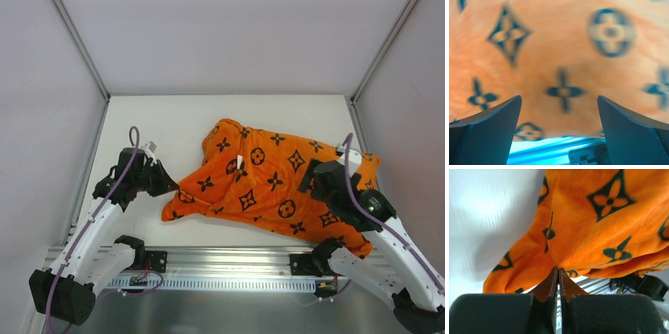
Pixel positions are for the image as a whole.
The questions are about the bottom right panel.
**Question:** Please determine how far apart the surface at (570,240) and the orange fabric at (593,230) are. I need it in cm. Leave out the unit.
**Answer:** 3.1

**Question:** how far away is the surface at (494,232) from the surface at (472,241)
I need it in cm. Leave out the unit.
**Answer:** 3.6

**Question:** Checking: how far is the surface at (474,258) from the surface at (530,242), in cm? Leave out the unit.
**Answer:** 10.3

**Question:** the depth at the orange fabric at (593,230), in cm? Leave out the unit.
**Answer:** 15.9

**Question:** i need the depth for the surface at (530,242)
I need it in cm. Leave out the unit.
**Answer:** 20.2

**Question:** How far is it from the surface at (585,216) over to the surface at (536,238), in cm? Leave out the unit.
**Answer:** 7.9

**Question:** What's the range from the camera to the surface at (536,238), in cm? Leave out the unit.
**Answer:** 20.5

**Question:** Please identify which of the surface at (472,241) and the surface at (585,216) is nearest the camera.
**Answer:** surface at (585,216)

